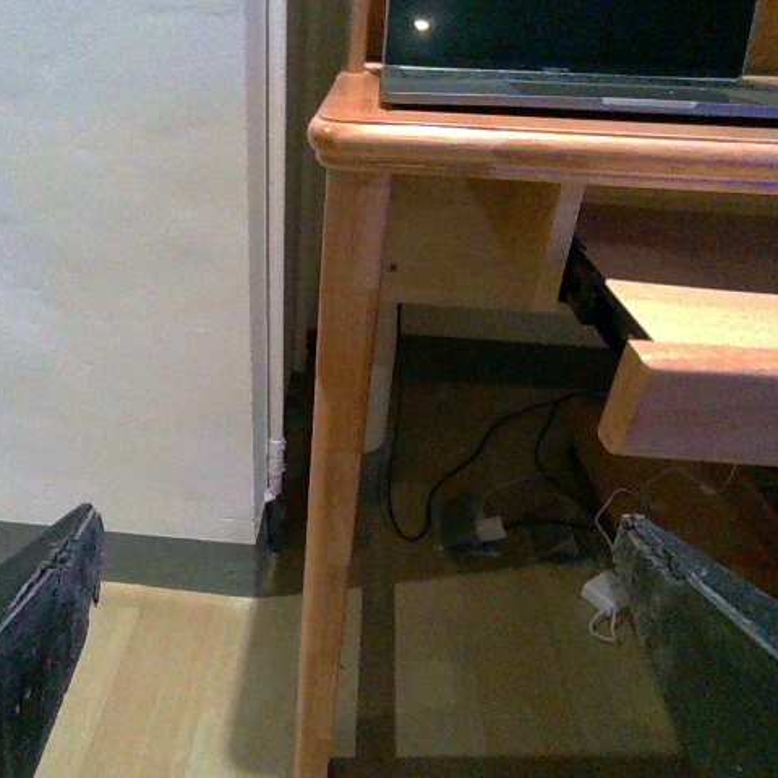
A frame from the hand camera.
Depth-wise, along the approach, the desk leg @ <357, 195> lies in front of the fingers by 0.31 m.
